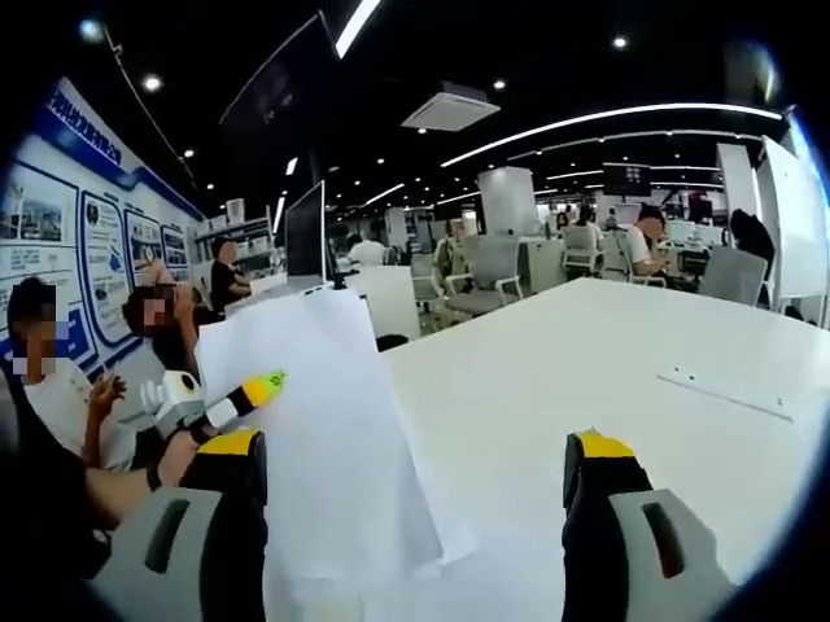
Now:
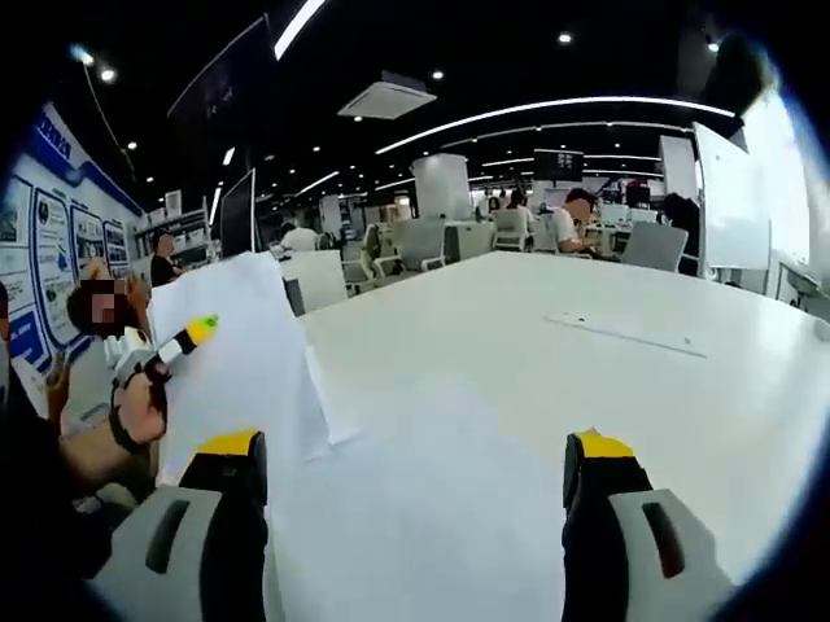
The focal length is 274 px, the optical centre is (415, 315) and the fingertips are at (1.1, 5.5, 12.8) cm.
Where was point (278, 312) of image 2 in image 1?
[361, 363]
